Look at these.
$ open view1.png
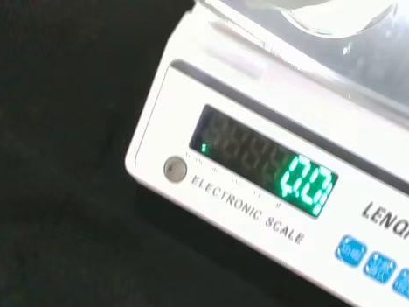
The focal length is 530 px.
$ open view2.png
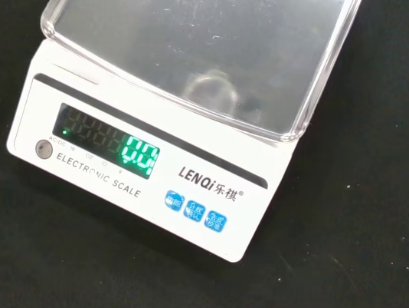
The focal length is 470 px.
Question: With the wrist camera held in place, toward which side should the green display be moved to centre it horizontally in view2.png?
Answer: right

